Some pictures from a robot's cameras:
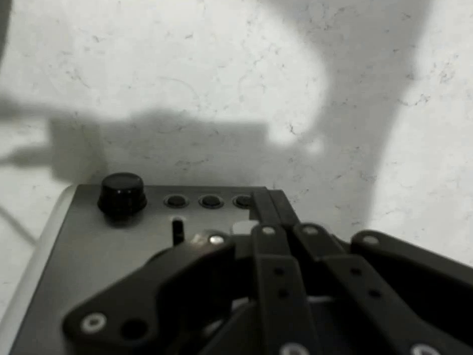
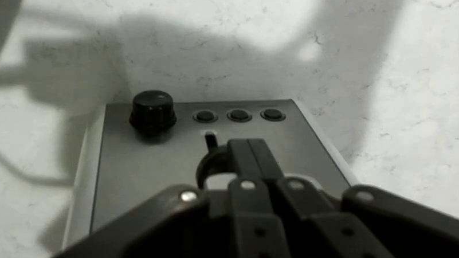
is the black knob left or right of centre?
left
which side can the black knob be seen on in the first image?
left
